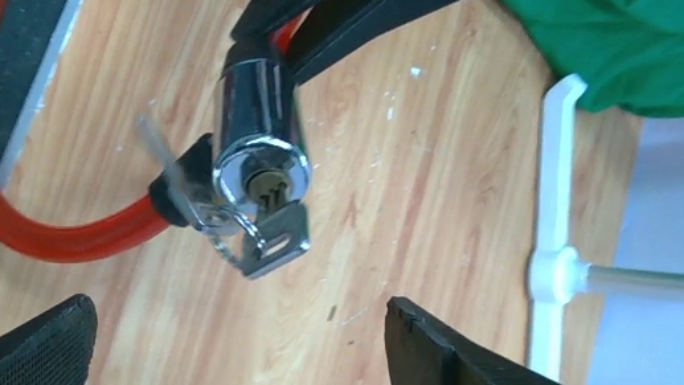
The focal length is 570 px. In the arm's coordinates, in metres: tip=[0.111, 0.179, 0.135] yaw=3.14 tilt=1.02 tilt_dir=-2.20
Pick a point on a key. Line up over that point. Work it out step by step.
Key: pixel (274, 244)
Where the gripper would land: (49, 260)
Gap right in the image ≈ -0.006 m (measured in the arm's xy plane; from this camera angle, the point appears right of the landing spot)
Gap up in the image ≈ 0.020 m
Image right, in the arm's axes = (cos(yaw), sin(yaw)) = (cos(3.14), sin(3.14)) = (-1.000, 0.002)
Image up, in the arm's axes = (-sin(yaw), cos(yaw)) = (-0.002, -1.000)
Move = gap right × image right + gap up × image up = -0.006 × (-1.000, 0.002) + 0.020 × (-0.002, -1.000) = (0.006, -0.020) m
Goal = tip + move = (0.111, 0.179) + (0.006, -0.020) = (0.117, 0.159) m
Distance to move = √(0.006² + (-0.020)²) = 0.021 m
Lined up to begin with (within 0.02 m)? 0.021 ≥ 0.02, so no
